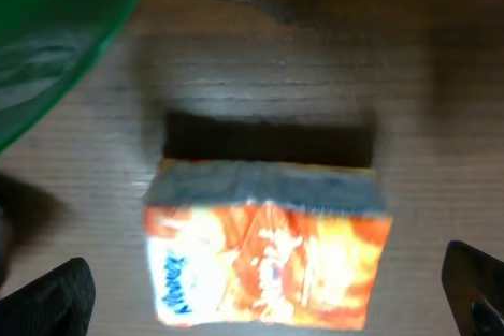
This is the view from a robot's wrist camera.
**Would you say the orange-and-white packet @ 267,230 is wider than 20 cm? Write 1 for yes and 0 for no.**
0

